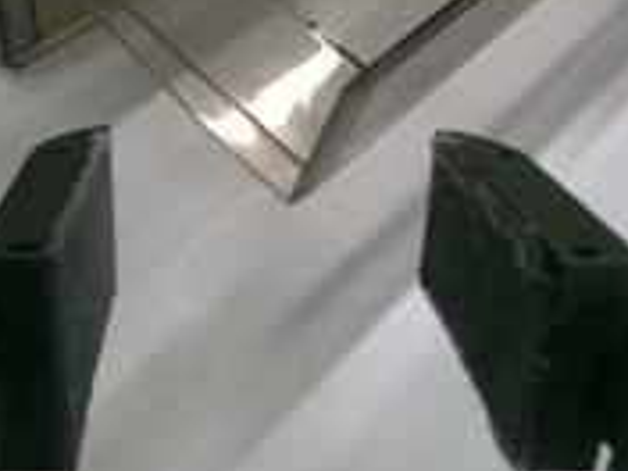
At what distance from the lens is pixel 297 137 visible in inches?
4.48

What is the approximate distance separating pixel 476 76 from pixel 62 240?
13.4 centimetres

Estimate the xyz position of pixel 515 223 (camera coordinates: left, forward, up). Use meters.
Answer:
(-0.021, 0.086, 0.001)

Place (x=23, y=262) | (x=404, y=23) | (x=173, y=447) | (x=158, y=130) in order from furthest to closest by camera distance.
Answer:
(x=404, y=23) > (x=158, y=130) > (x=173, y=447) > (x=23, y=262)

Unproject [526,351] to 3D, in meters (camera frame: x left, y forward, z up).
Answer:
(-0.021, 0.082, -0.012)

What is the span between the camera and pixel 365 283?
154 mm

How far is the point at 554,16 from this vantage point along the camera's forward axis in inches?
8.12

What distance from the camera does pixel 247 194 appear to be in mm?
160

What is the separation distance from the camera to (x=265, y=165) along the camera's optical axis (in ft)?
0.405

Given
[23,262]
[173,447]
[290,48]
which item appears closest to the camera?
[23,262]

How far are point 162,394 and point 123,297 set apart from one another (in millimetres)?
20

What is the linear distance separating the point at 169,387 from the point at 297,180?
0.147 ft

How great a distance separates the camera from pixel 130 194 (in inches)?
6.09

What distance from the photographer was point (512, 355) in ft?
0.281

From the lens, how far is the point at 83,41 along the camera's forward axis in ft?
0.569

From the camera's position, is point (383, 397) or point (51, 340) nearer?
point (51, 340)

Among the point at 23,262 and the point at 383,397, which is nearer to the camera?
the point at 23,262

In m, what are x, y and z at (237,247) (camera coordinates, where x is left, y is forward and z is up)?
(0.015, 0.153, -0.002)

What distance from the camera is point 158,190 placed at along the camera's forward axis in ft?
0.512

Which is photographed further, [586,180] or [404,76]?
[586,180]

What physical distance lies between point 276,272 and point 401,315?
25 millimetres

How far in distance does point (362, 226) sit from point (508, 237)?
7.6cm
